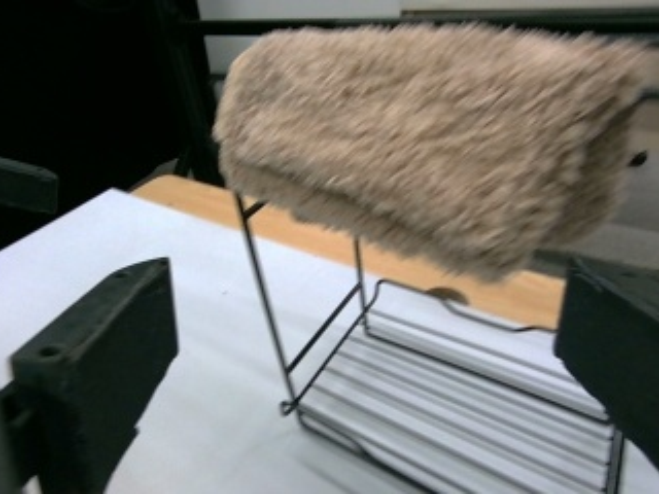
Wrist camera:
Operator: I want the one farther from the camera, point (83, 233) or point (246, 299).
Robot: point (83, 233)
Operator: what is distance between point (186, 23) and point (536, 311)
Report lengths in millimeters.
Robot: 1431
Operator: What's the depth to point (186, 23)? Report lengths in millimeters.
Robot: 1428
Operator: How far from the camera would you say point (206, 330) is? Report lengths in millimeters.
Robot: 440
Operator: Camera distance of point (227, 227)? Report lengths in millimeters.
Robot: 617
